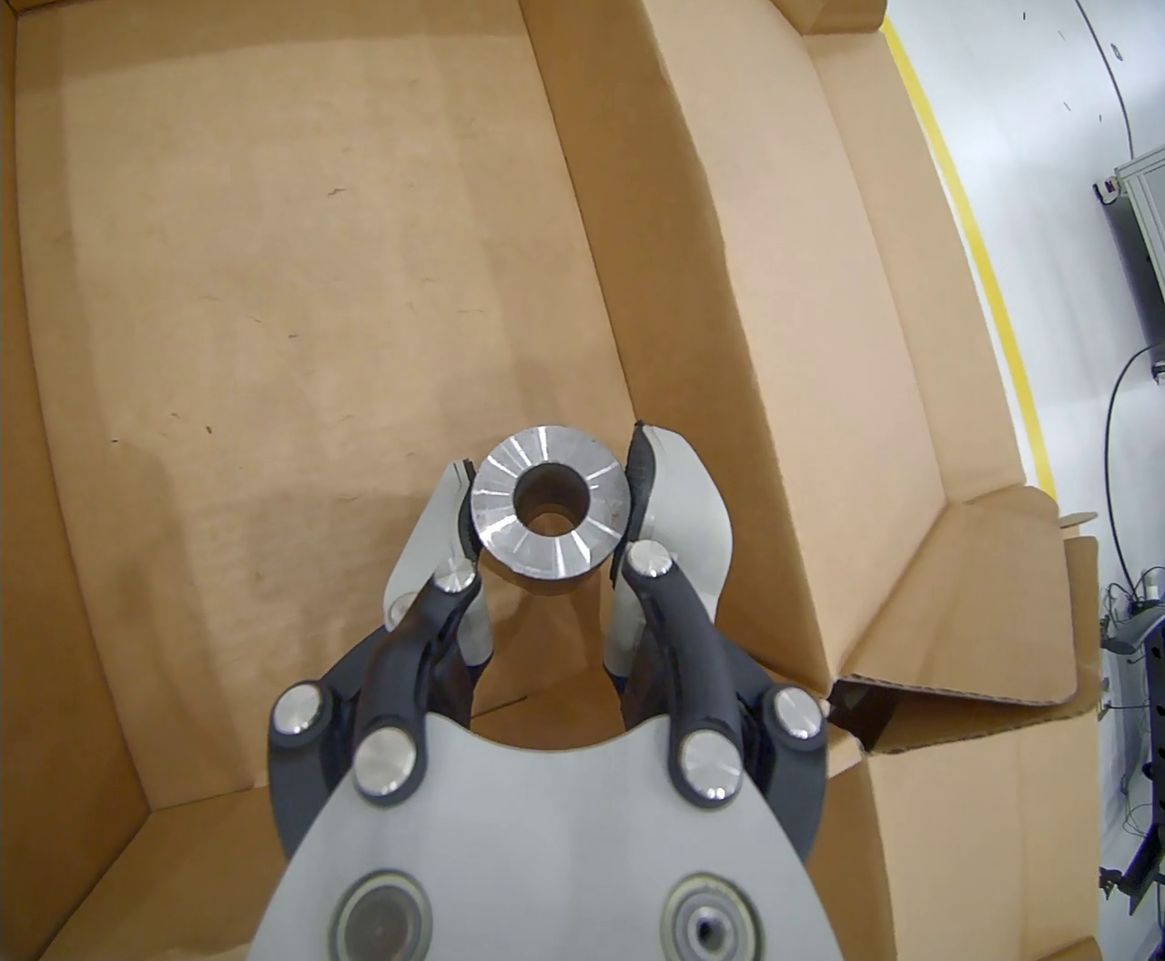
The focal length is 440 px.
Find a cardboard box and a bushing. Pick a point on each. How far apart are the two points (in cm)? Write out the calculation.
Cardboard box: at (274, 274), depth: about 15.1 cm
Bushing: at (491, 510), depth: about 10.7 cm
Difference across the image: about 11.6 cm
Depth difference = 15.1 - 10.7 = 4.4 cm
Distance = sqrt(difference across the image^2 + depth difference^2) = sqrt(11.6^2 + 4.4^2) = 12.4 cm
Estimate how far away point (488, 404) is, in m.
0.166
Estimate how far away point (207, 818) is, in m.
0.125
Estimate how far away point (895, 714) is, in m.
0.124
